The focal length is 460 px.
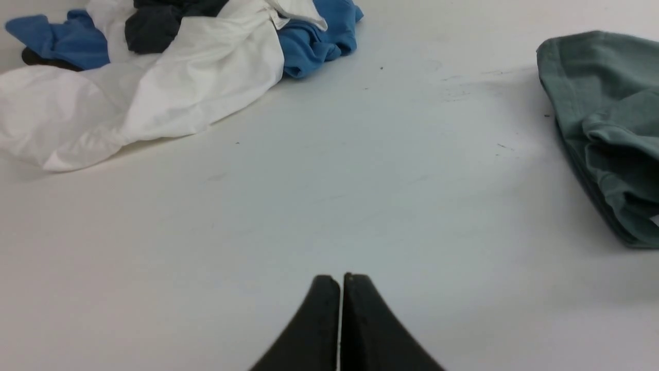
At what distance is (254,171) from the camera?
37.7 cm

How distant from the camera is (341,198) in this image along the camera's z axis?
343mm

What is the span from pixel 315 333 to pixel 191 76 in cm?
41.0

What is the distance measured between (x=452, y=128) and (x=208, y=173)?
20.9 centimetres

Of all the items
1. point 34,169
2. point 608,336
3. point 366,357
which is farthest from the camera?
point 34,169

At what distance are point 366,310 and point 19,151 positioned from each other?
44.7 centimetres

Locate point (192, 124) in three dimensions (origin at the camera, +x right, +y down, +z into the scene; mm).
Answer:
(-128, -62, 430)

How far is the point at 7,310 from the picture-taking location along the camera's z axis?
0.955 ft

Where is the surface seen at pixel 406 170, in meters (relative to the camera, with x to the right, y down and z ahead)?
(0.058, -0.016, 0.360)

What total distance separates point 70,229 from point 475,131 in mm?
327

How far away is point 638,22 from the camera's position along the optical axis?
531mm

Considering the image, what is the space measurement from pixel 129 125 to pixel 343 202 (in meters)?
0.202

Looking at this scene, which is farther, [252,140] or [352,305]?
[252,140]

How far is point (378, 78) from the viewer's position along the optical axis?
0.481m

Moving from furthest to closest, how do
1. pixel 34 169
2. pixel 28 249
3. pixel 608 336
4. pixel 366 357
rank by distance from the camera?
pixel 34 169 → pixel 28 249 → pixel 608 336 → pixel 366 357

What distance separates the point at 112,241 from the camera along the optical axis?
330mm

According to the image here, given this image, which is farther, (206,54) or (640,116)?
(206,54)

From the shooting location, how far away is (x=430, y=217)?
12.52 inches

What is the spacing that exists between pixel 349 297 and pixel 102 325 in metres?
0.230

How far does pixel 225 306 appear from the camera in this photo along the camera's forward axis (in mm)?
277

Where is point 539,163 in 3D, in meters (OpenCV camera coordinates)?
(0.156, -0.021, 0.352)

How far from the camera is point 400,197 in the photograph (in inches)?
13.26
